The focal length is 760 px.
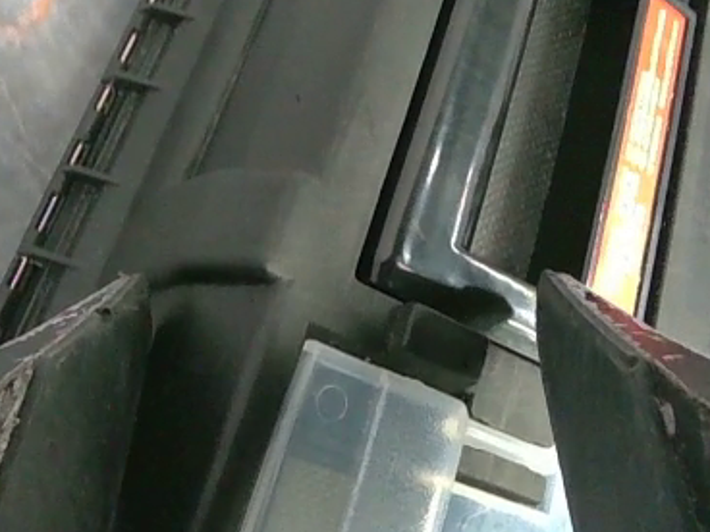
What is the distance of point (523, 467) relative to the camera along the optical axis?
0.160 m

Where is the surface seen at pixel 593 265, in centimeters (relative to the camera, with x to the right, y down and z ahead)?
(5.3, 0.0, 16.9)

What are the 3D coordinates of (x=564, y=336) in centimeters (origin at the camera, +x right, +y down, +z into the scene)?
(3.5, 1.2, 12.9)

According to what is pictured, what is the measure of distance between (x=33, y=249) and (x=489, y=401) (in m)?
0.111

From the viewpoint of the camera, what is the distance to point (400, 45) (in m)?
0.149

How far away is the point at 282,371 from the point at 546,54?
0.105m

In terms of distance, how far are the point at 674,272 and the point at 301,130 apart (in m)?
0.101

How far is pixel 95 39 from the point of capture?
32.2 cm

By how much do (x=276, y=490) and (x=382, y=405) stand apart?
24 millimetres

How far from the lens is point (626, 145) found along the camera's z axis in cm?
17.9

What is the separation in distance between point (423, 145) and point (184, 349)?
0.199 ft

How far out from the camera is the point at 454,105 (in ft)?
0.499

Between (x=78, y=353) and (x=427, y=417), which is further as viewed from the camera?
(x=427, y=417)

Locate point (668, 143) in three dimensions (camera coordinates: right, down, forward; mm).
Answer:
(79, -31, 188)

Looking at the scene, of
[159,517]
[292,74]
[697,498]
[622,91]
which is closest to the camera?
[697,498]

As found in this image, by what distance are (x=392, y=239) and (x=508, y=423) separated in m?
0.046

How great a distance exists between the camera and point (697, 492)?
0.271 ft

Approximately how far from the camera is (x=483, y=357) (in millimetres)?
152

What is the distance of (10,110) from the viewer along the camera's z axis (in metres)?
0.303

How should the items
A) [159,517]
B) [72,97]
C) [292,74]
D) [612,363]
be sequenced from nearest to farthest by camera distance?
[612,363] → [159,517] → [292,74] → [72,97]

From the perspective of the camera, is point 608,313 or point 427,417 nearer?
point 608,313

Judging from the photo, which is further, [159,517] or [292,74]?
[292,74]

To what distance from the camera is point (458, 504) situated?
0.150 m
